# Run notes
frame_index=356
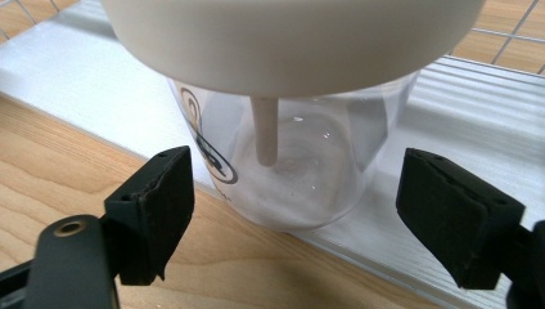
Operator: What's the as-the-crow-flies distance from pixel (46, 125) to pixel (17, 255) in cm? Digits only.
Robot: 9.4
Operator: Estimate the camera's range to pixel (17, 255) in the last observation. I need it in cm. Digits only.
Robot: 13.8
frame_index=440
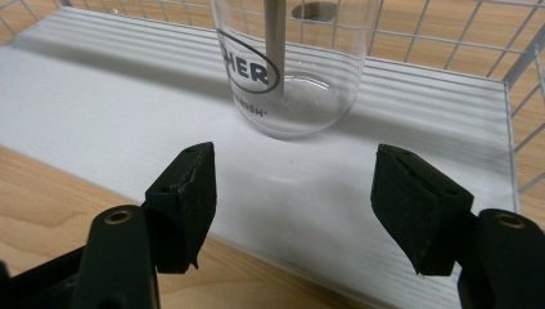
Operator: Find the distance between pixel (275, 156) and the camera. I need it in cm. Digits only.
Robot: 15.2
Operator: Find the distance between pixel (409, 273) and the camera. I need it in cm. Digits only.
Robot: 11.3
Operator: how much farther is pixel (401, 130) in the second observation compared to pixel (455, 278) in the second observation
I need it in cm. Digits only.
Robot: 6.2
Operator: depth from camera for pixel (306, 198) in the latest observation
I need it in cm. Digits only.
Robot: 13.6
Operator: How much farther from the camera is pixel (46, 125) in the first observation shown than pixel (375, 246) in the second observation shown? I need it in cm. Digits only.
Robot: 7.3
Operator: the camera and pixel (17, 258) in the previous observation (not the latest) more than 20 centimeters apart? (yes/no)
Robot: No
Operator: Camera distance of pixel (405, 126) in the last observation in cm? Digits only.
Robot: 15.8
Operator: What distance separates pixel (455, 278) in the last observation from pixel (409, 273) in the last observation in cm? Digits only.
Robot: 2.1
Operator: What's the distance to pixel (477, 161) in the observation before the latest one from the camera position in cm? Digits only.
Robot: 13.6
